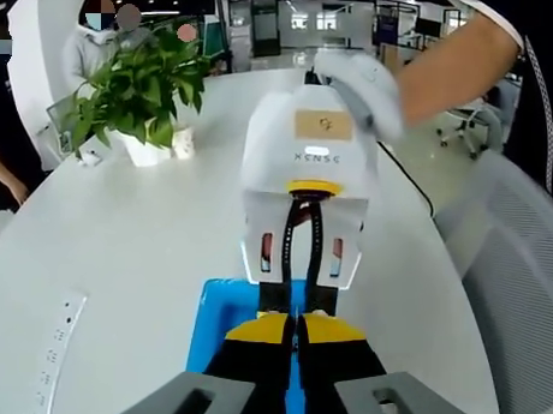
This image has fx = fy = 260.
Please identify which of the spot at <311, 289> and the spot at <170, 246> is nearest the camera.
Answer: The spot at <311, 289>.
Tell me which of the spot at <363, 213> and the spot at <201, 78> sits nearer to the lens.
Answer: The spot at <363, 213> is nearer.
How far does the spot at <403, 57> lie from the point of view of this shot in inches?
Answer: 138.1 inches from the camera.
Need depth of the spot at <241, 11> from the camera. I need it in inches.
Answer: Estimated at 165.0 inches.
From this vantage point, how far off is the spot at <485, 355> in inches?
Answer: Approximately 7.5 inches.
need distance the spot at <201, 78> to the spot at <311, 289>
I need it in inches.
Answer: About 20.8 inches.
